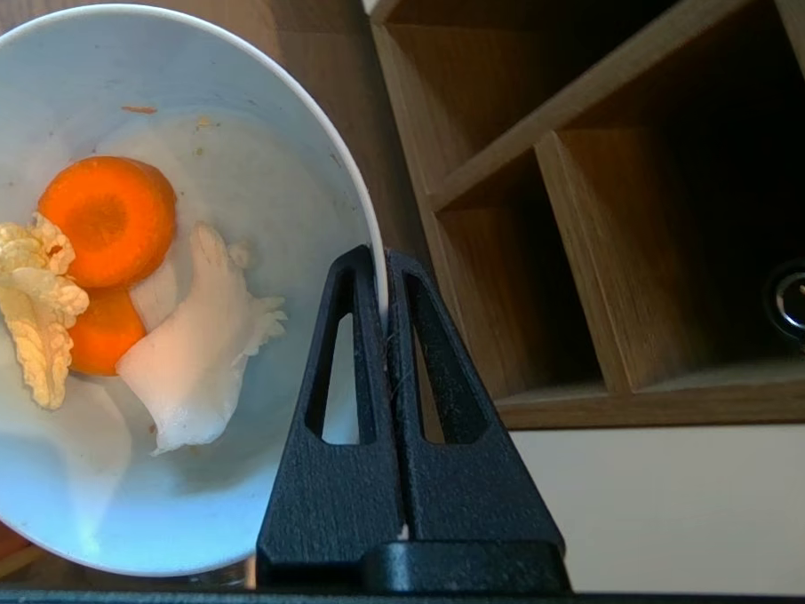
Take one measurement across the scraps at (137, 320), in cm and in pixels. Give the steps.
Real size ~ 7.6 cm
Endpoints: (25, 227), (237, 402)
Size in pixels = sqrt((237 - 25)**2 + (402 - 227)**2) = 275 px
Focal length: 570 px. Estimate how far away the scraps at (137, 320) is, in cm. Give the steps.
Distance = focal length * real size / size in pixels = 570 * 7.6 / 275 = 15.8 cm
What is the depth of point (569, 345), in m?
0.506
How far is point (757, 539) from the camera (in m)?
0.273
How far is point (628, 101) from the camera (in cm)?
34.3
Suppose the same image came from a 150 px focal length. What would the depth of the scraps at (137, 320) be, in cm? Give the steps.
Distance = focal length * real size / size in pixels = 150 * 7.6 / 275 = 4.1 cm
